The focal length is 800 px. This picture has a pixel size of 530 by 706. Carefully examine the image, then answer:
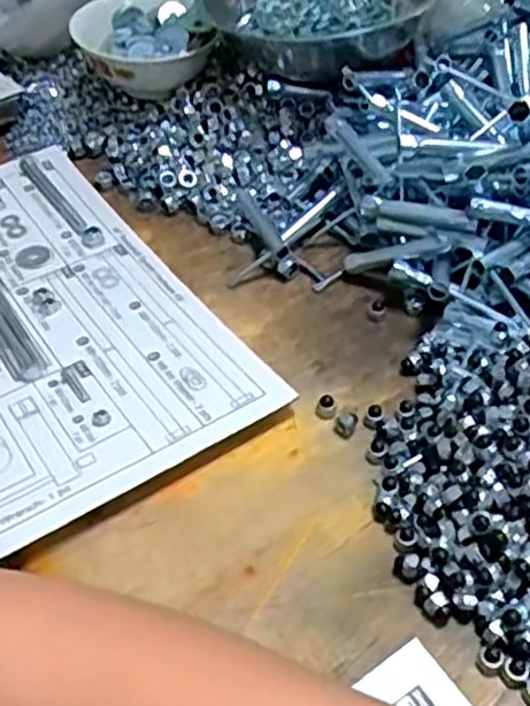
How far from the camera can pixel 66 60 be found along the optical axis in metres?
0.812

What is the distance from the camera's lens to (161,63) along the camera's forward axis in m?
0.734

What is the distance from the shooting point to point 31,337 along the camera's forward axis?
0.589 m

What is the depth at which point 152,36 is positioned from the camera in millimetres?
785

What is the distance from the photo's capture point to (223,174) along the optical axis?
69.5 centimetres

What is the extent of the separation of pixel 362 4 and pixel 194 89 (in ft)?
0.608

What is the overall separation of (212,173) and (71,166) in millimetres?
134

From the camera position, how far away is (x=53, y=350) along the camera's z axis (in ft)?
1.901

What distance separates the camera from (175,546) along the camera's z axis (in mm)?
467

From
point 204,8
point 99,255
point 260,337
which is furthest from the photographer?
point 204,8

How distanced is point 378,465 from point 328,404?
0.057 m

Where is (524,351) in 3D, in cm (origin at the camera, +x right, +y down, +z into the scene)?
(16.4, -0.1, 49.9)

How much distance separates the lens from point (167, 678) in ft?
0.917

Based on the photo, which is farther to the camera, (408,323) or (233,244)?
(233,244)

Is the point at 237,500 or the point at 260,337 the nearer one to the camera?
the point at 237,500

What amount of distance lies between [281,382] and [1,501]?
0.187 metres

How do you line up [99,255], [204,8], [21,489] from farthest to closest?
[204,8] → [99,255] → [21,489]

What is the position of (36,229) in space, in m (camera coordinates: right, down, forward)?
(-0.191, -0.103, 0.672)

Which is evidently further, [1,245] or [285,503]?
[1,245]

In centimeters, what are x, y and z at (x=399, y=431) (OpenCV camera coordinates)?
(8.5, 5.0, 50.3)

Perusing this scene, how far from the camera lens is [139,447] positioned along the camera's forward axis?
498 mm

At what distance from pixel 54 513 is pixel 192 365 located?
143 millimetres

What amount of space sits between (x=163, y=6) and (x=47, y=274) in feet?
1.045
